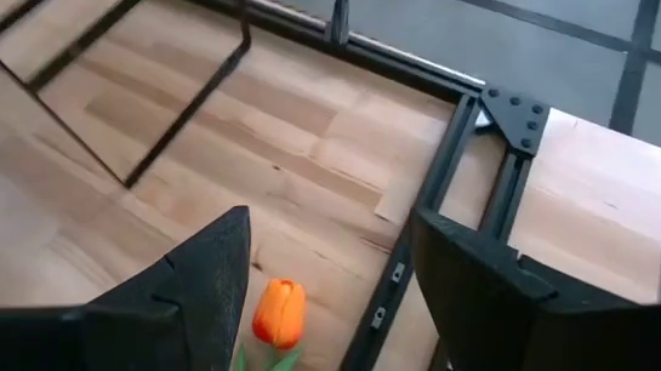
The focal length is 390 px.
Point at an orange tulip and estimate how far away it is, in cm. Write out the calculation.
Pixel: (279, 312)
Endpoints: (256, 310), (302, 316)
Size in pixels = √((302 − 256)² + (316 − 310)²) = 46 px
Physical size ≈ 3.2 cm
Distance = focal length × physical size ÷ size in pixels = 390 × 3.2 ÷ 46 = 27.1 cm
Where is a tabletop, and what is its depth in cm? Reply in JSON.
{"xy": [594, 201], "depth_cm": 33.2}
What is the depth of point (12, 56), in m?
0.22
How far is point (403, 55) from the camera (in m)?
0.40
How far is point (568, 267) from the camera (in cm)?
30.5
